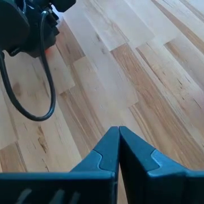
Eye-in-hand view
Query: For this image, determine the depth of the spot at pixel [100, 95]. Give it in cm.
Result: about 32.6 cm
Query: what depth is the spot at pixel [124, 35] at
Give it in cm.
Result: about 36.7 cm
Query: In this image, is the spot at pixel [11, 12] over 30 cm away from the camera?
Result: no
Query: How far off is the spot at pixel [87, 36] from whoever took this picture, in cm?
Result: about 38.3 cm
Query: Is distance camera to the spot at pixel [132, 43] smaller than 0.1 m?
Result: no
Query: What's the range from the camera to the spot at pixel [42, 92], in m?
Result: about 0.350 m
